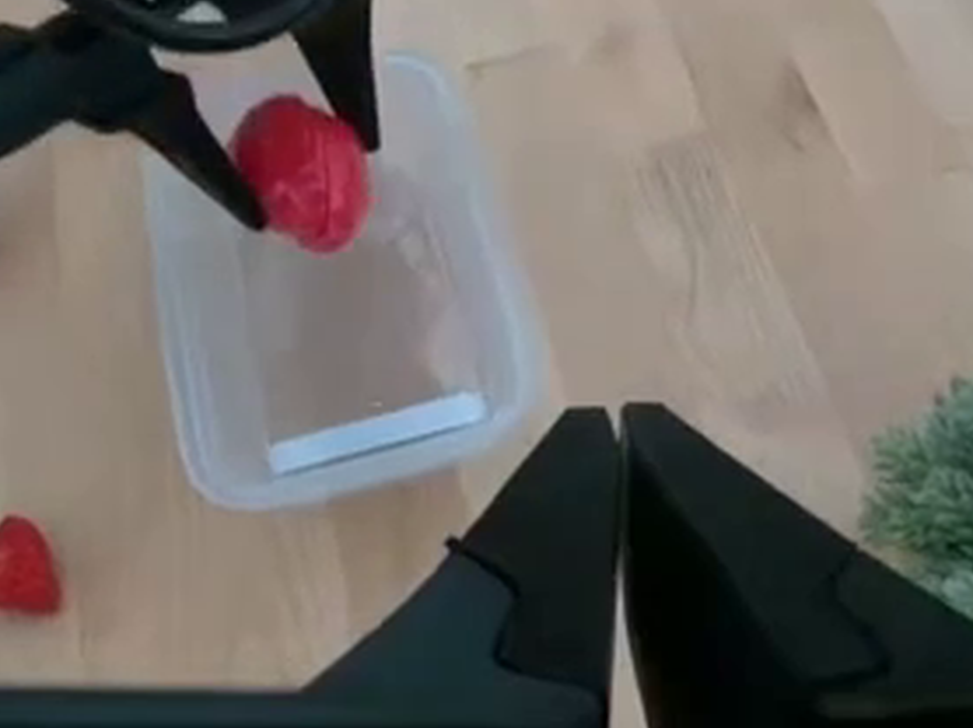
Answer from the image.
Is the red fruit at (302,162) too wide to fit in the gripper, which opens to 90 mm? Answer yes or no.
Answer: no
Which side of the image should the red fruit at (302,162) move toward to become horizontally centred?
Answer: right
